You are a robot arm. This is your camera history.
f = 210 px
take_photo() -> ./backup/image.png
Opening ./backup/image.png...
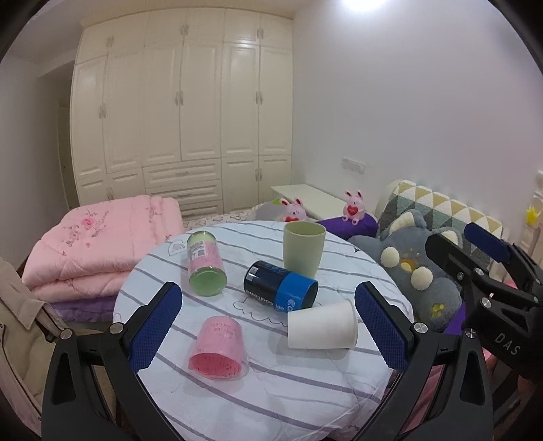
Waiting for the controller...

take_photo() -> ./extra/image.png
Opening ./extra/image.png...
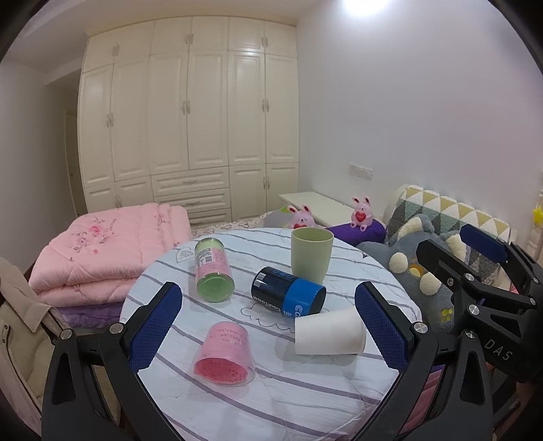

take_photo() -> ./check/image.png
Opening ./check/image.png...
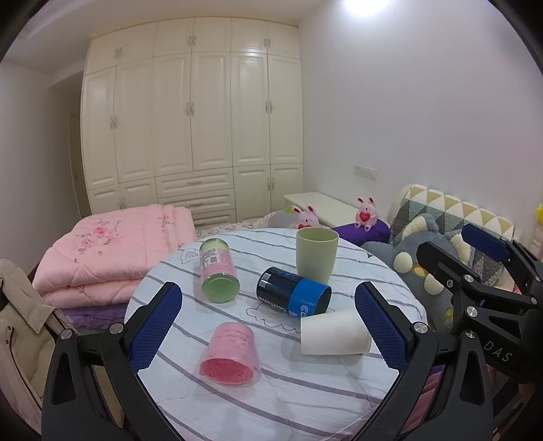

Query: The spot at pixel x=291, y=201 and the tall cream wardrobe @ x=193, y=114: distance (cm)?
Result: Roughly 124.5 cm.
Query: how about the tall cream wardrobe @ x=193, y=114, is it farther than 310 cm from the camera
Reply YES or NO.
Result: NO.
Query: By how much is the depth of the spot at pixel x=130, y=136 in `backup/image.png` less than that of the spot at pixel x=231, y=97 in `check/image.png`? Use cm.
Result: 23.3 cm.
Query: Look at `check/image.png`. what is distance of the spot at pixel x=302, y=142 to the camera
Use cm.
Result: Roughly 217.7 cm.
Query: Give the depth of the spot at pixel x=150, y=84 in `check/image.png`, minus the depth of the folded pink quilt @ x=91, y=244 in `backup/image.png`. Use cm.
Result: 73.6 cm.
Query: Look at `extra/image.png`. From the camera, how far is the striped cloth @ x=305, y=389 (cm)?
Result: Roughly 18.8 cm.
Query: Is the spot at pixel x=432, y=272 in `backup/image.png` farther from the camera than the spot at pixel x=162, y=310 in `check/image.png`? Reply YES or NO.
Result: YES.
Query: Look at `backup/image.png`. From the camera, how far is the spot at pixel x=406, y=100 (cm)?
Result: Roughly 87.0 cm.
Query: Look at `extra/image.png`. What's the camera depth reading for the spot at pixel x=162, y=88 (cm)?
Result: Roughly 149.7 cm.
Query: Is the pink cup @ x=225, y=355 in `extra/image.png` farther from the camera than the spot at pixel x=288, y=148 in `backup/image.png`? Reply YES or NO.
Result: NO.
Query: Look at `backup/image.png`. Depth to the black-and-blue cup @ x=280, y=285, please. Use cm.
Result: Roughly 29.9 cm.
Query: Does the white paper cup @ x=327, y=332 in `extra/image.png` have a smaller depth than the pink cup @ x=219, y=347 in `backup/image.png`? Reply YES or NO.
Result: NO.
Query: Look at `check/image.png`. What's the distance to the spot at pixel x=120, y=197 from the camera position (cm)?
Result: Roughly 172.4 cm.
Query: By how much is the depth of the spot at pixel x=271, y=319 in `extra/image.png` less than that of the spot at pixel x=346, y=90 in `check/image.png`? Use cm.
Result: 104.6 cm.
